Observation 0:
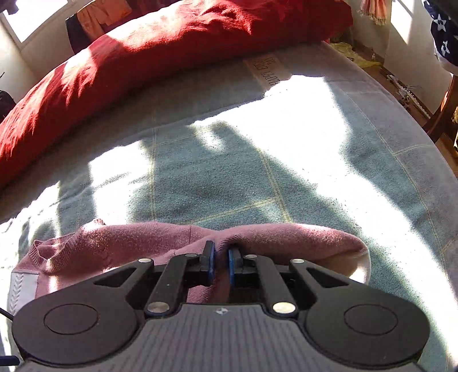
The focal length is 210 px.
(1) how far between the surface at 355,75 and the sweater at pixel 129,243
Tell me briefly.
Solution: It comes to 50.7 cm.
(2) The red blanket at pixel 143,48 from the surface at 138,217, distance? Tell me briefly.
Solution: Around 35.9 cm, point to point.
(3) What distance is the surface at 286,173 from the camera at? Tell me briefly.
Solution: 25.6 cm.
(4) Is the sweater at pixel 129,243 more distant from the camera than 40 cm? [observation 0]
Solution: No
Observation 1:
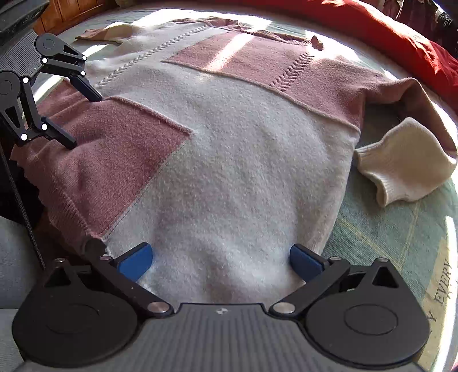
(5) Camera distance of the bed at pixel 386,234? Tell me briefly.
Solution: It's roughly 14.2 cm from the lens.
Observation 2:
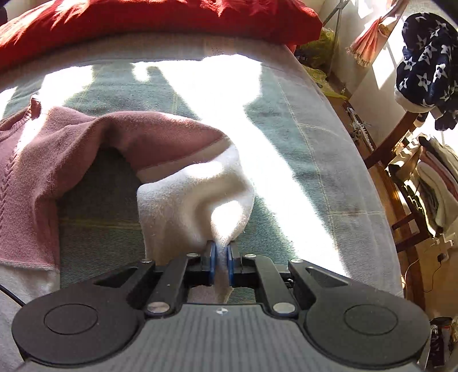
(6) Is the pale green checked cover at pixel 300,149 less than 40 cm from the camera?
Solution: Yes
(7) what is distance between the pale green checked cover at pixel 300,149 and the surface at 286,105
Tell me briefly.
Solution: Close to 10.2 cm.
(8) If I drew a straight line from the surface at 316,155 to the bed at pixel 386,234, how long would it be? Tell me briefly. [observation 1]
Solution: 9.5 cm
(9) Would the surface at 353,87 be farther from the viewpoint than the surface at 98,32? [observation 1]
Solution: No
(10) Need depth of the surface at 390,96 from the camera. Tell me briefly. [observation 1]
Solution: Looks like 18.2 cm.
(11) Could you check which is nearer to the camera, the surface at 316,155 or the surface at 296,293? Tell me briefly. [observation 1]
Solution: The closer one is the surface at 296,293.
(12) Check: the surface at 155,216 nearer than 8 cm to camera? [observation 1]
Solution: No
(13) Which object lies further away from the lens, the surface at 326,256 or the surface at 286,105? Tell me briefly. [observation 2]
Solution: The surface at 286,105 is deeper.
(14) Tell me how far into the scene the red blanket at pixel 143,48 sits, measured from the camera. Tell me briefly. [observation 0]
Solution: The camera is 35.4 cm from the red blanket at pixel 143,48.
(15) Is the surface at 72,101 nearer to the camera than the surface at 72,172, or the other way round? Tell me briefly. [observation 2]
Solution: The surface at 72,172 is closer.
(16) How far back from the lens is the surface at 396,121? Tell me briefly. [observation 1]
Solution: It's 21.3 cm away.
